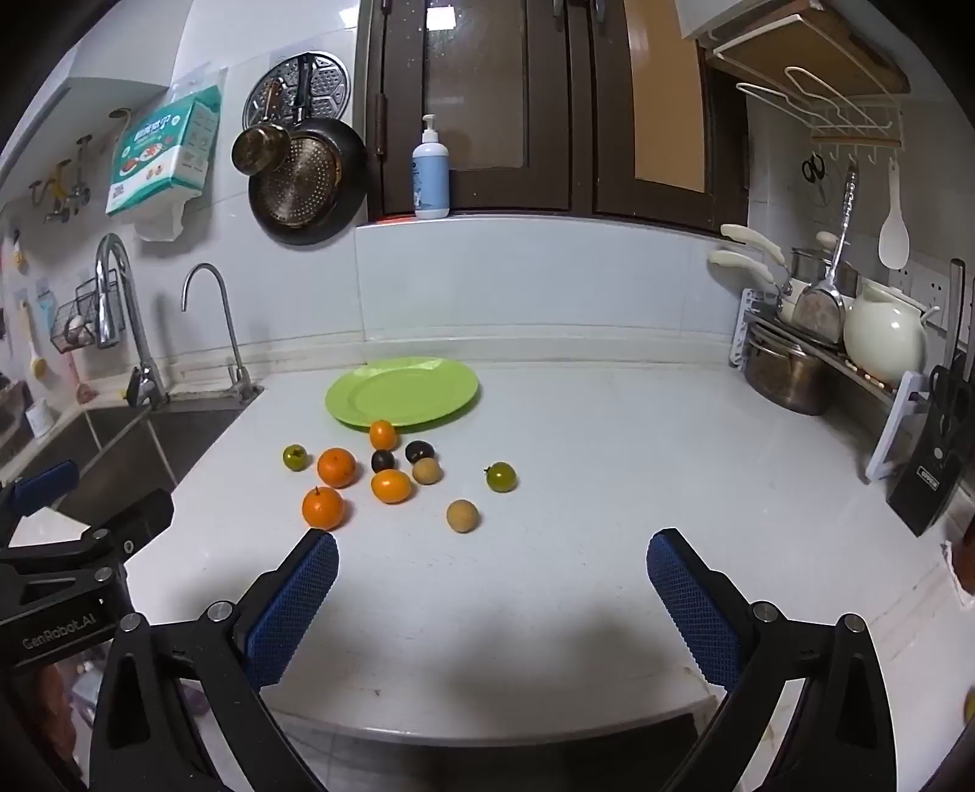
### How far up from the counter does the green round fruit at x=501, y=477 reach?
2.3 centimetres

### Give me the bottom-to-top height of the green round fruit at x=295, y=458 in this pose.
2.4 centimetres

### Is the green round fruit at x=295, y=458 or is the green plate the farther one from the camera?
The green plate

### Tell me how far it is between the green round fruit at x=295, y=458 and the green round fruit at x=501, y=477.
22.1 centimetres

